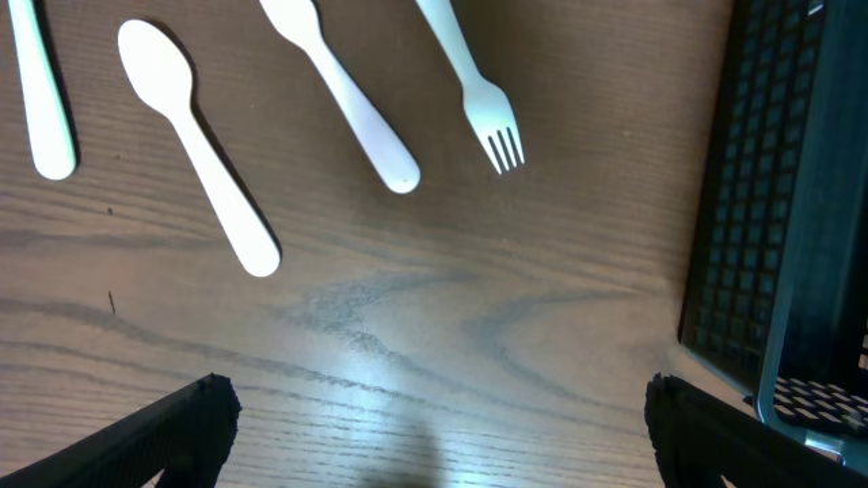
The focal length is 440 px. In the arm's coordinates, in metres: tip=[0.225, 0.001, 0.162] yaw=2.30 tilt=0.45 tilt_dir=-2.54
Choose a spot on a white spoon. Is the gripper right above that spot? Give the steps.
White spoon: pixel (152, 58)
Spot straight below the gripper: (418, 297)
Gap right in the picture ~ -0.157 m
Gap up in the picture ~ 0.138 m
Picture right, in the arm's axes = (cos(yaw), sin(yaw)) = (cos(2.30), sin(2.30)) = (-0.666, 0.746)
Picture up, in the arm's axes = (-sin(yaw), cos(yaw)) = (-0.746, -0.666)
Move = gap right * picture right + gap up * picture up = -0.157 * (-0.666, 0.746) + 0.138 * (-0.746, -0.666) = (0.002, -0.209) m
New position = tip + move = (0.225, 0.001) + (0.002, -0.209) = (0.227, -0.208) m
Length of the move = sqrt(0.002**2 + (-0.209)**2) = 0.209 m
Lined up (within 0.02 m)? 0.209 >= 0.02, so no
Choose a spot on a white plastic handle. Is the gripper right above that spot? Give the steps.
White plastic handle: pixel (52, 148)
Spot straight below the gripper: (418, 297)
Gap right in the picture ~ -0.213 m
Gap up in the picture ~ 0.084 m
Picture right, in the arm's axes = (cos(yaw), sin(yaw)) = (cos(2.30), sin(2.30)) = (-0.666, 0.746)
Picture up, in the arm's axes = (-sin(yaw), cos(yaw)) = (-0.746, -0.666)
Move = gap right * picture right + gap up * picture up = -0.213 * (-0.666, 0.746) + 0.084 * (-0.746, -0.666) = (0.079, -0.215) m
New position = tip + move = (0.225, 0.001) + (0.079, -0.215) = (0.304, -0.214) m
Length of the move = sqrt(0.079**2 + (-0.215)**2) = 0.229 m
Lined up (within 0.02 m)? 0.229 >= 0.02, so no
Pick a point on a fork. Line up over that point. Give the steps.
Fork: pixel (490, 114)
Spot straight below the gripper: (418, 297)
Gap right in the picture ~ 0.041 m
Gap up in the picture ~ 0.109 m
Picture right, in the arm's axes = (cos(yaw), sin(yaw)) = (cos(2.30), sin(2.30)) = (-0.666, 0.746)
Picture up, in the arm's axes = (-sin(yaw), cos(yaw)) = (-0.746, -0.666)
Move = gap right * picture right + gap up * picture up = 0.041 * (-0.666, 0.746) + 0.109 * (-0.746, -0.666) = (-0.109, -0.042) m
New position = tip + move = (0.225, 0.001) + (-0.109, -0.042) = (0.116, -0.041) m
Length of the move = sqrt((-0.109)**2 + (-0.042)**2) = 0.117 m
Lined up before the move (within 0.02 m)? 0.117 >= 0.02, so no
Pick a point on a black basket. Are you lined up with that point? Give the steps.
Black basket: pixel (776, 300)
Spot straight below the gripper: (418, 297)
Gap right in the picture ~ 0.159 m
Gap up in the picture ~ 0.010 m
Picture right, in the arm's axes = (cos(yaw), sin(yaw)) = (cos(2.30), sin(2.30)) = (-0.666, 0.746)
Picture up, in the arm's axes = (-sin(yaw), cos(yaw)) = (-0.746, -0.666)
Move = gap right * picture right + gap up * picture up = 0.159 * (-0.666, 0.746) + 0.010 * (-0.746, -0.666) = (-0.113, 0.112) m
New position = tip + move = (0.225, 0.001) + (-0.113, 0.112) = (0.112, 0.113) m
Length of the move = sqrt((-0.113)**2 + 0.112**2) = 0.159 m
Lined up (within 0.02 m)? 0.159 >= 0.02, so no
